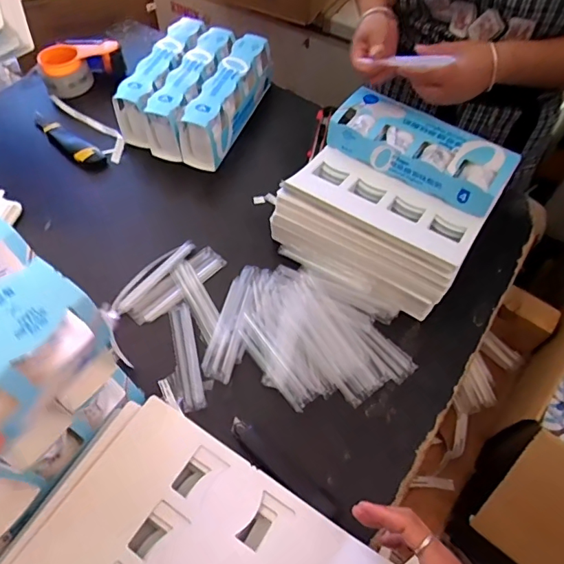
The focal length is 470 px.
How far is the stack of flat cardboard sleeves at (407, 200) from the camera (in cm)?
71.9
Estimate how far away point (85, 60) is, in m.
0.90
